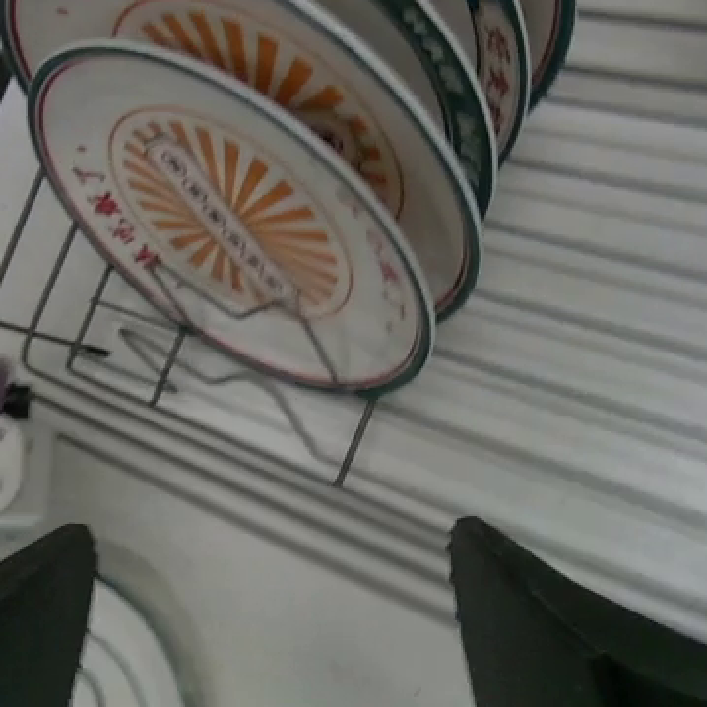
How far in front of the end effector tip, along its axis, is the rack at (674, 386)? 13.7 centimeters
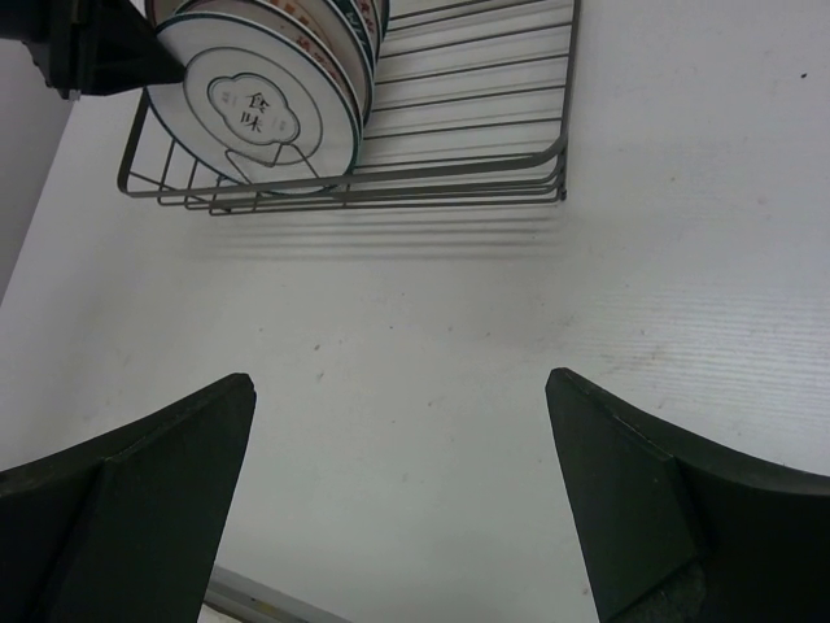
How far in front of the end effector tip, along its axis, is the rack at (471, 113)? 35.8 centimeters
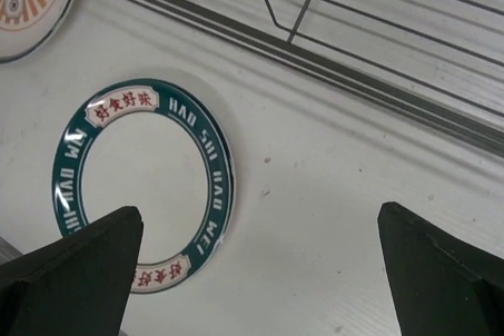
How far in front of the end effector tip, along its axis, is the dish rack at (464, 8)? 19.9 centimeters
